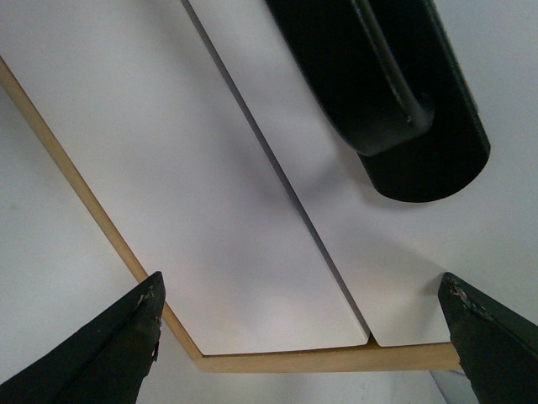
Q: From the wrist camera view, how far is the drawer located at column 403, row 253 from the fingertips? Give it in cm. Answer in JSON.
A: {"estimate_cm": 3.3}
